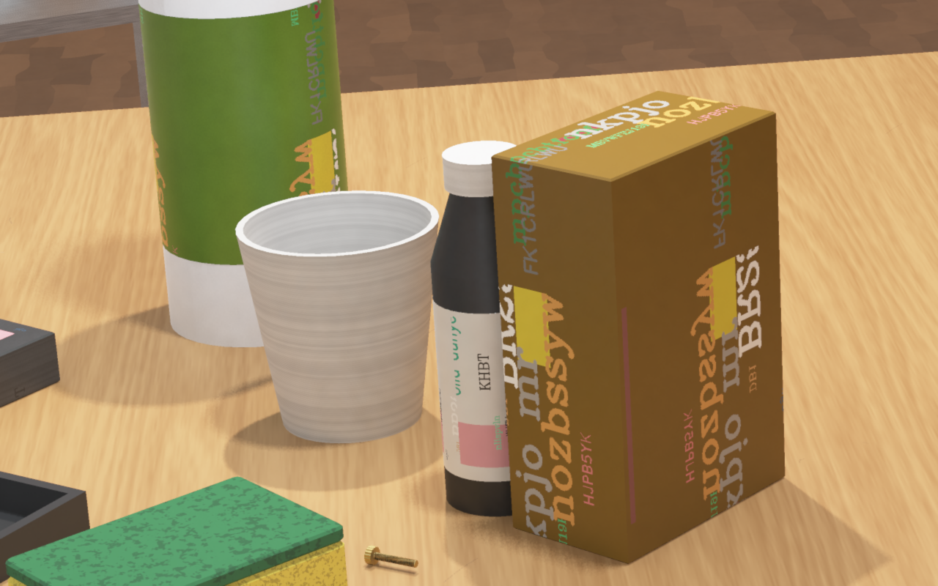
Q: Guess how far the spot at 887,277 is from the lens.
A: 139.4cm.
Q: Camera-to-cup located at 343,309 range?
A: 121.3cm.
Q: How far would I have to move to get from the cup located at 343,309 to the box located at 640,321 in a straight line?
A: 16.7cm.
